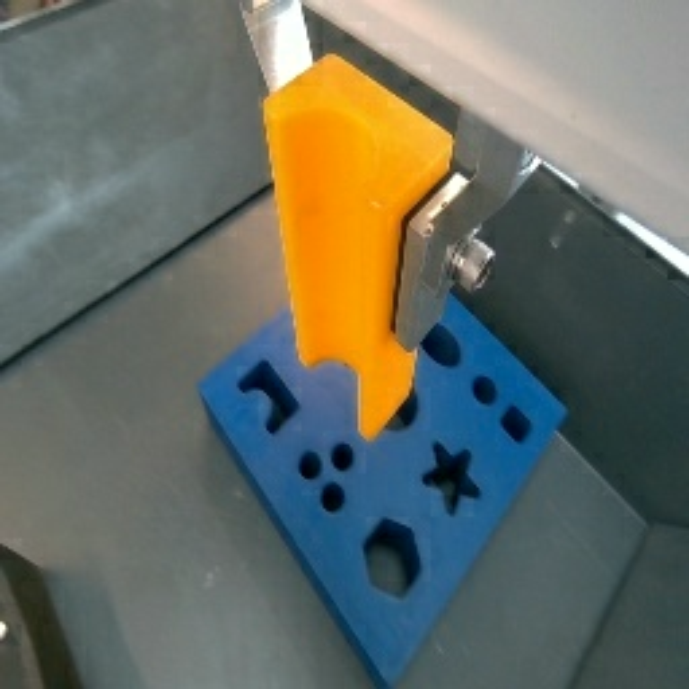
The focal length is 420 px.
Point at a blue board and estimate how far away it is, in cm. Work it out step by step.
Location: (386, 528)
Edge pixels: (284, 533), (531, 374)
Span in the image = √((531 - 284)² + (533 - 374)²) = 294 px
Actual span ≈ 24.1 cm
Depth = focal length × actual span / span in the image = 420 × 24.1 / 294 = 34.4 cm
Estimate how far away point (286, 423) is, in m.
0.349
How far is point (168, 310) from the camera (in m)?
0.456
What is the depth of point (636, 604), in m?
0.332
